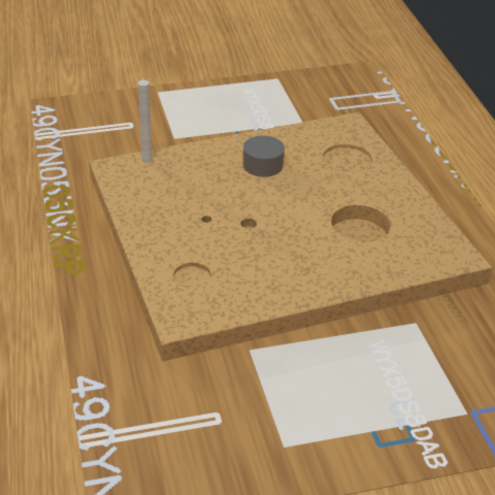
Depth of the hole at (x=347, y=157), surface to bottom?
0.3 centimeters
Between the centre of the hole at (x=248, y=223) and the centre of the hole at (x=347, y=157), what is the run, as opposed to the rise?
10.3 centimeters
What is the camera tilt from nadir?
49°
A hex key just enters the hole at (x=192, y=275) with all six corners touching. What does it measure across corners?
2.3 centimeters
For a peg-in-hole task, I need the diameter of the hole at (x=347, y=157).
3.4 centimeters
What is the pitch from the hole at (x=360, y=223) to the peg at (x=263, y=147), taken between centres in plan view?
8.7 centimeters
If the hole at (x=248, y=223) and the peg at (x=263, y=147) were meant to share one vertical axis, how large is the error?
6.6 centimeters
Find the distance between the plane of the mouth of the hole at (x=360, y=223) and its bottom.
1.2 centimeters
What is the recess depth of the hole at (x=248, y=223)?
0.7 centimeters
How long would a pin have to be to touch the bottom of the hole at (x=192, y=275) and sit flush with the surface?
0.3 centimeters
